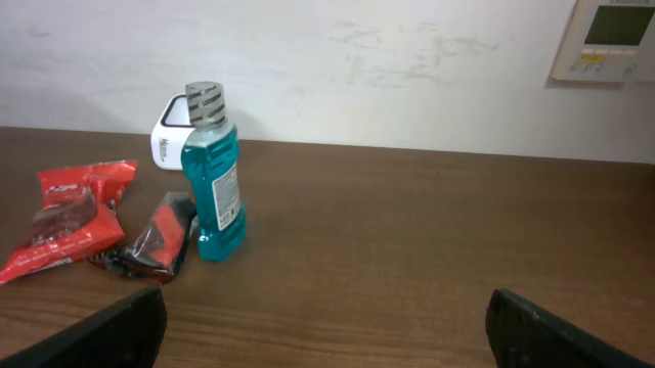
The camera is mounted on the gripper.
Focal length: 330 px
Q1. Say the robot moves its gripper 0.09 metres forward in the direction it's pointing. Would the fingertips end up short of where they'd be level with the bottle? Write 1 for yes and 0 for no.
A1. 1

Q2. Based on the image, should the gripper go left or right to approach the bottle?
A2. left

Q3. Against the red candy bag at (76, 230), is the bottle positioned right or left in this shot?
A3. right

